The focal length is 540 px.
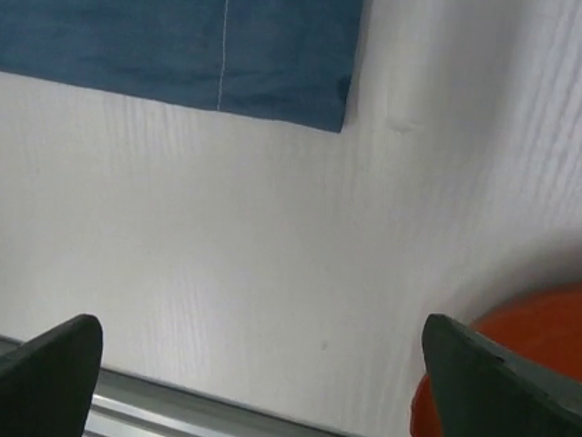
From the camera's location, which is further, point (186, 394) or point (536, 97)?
point (186, 394)

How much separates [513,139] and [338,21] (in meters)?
0.073

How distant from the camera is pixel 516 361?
108 millimetres

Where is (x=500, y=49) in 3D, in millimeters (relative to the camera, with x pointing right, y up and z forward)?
(68, 55, 181)

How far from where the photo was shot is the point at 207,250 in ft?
0.846

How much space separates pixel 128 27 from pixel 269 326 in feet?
0.493

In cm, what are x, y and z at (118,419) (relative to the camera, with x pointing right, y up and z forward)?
(-11.4, -13.3, 34.9)

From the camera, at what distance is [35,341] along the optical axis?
114mm

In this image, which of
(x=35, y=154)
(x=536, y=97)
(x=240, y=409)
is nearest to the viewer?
(x=536, y=97)

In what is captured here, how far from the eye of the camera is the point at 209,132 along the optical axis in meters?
0.227

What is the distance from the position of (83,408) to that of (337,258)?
13.3cm

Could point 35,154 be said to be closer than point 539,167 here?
No

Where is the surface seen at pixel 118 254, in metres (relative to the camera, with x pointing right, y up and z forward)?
(-0.089, -0.019, 0.276)

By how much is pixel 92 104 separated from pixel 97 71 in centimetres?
1.6

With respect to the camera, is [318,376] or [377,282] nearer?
[377,282]

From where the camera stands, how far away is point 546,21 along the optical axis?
6.84 inches

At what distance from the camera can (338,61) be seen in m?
0.197

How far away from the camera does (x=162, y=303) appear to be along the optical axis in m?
0.284

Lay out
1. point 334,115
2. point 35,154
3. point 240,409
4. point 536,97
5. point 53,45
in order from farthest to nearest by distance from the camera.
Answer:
1. point 240,409
2. point 35,154
3. point 53,45
4. point 334,115
5. point 536,97

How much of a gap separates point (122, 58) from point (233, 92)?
49mm

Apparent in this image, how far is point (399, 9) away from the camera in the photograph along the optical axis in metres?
0.184

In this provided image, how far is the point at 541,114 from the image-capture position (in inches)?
7.38

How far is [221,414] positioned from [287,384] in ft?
0.200
